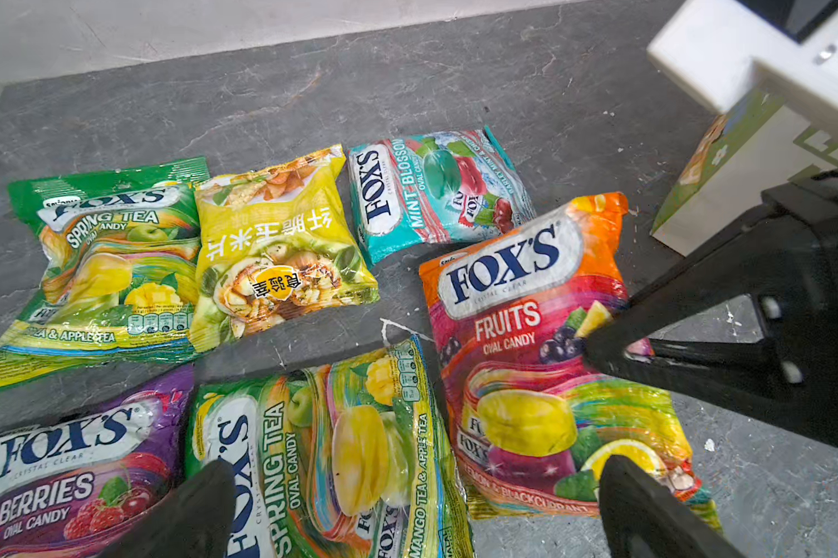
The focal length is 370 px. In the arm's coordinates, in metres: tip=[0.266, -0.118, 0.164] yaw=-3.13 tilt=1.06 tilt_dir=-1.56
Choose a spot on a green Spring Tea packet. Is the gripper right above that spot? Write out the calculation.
Green Spring Tea packet: at (105, 256)
Where the gripper would land: (413, 512)
Gap right in the picture ≈ -0.209 m
Gap up in the picture ≈ 0.140 m
Picture right, in the arm's axes = (cos(yaw), sin(yaw)) = (cos(-3.13), sin(-3.13)) = (-1.000, -0.012)
Picture up, in the arm's axes = (-sin(yaw), cos(yaw)) = (0.012, -1.000)
Move = gap right × picture right + gap up × picture up = -0.209 × (-1.000, -0.012) + 0.140 × (0.012, -1.000) = (0.211, -0.137) m
Target = tip + move = (0.266, -0.118) + (0.211, -0.137) = (0.477, -0.255) m
Length of the move = √(0.211² + (-0.137)²) = 0.252 m
Lined up (within 0.02 m)? 0.252 ≥ 0.02, so no
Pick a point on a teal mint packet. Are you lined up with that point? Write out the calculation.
Teal mint packet: at (434, 192)
Where the gripper would land: (413, 512)
Gap right in the picture ≈ 0.017 m
Gap up in the picture ≈ 0.204 m
Picture right, in the arm's axes = (cos(yaw), sin(yaw)) = (cos(-3.13), sin(-3.13)) = (-1.000, -0.012)
Picture up, in the arm's axes = (-sin(yaw), cos(yaw)) = (0.012, -1.000)
Move = gap right × picture right + gap up × picture up = 0.017 × (-1.000, -0.012) + 0.204 × (0.012, -1.000) = (-0.015, -0.204) m
Target = tip + move = (0.266, -0.118) + (-0.015, -0.204) = (0.251, -0.322) m
Length of the move = √((-0.015)² + (-0.204)²) = 0.205 m
Lined up (within 0.02 m)? 0.205 ≥ 0.02, so no
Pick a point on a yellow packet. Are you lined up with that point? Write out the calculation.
Yellow packet: at (278, 250)
Where the gripper would land: (413, 512)
Gap right in the picture ≈ -0.091 m
Gap up in the picture ≈ 0.142 m
Picture right, in the arm's axes = (cos(yaw), sin(yaw)) = (cos(-3.13), sin(-3.13)) = (-1.000, -0.012)
Picture up, in the arm's axes = (-sin(yaw), cos(yaw)) = (0.012, -1.000)
Move = gap right × picture right + gap up × picture up = -0.091 × (-1.000, -0.012) + 0.142 × (0.012, -1.000) = (0.093, -0.141) m
Target = tip + move = (0.266, -0.118) + (0.093, -0.141) = (0.359, -0.259) m
Length of the move = √(0.093² + (-0.141)²) = 0.169 m
Lined up (within 0.02 m)? 0.169 ≥ 0.02, so no
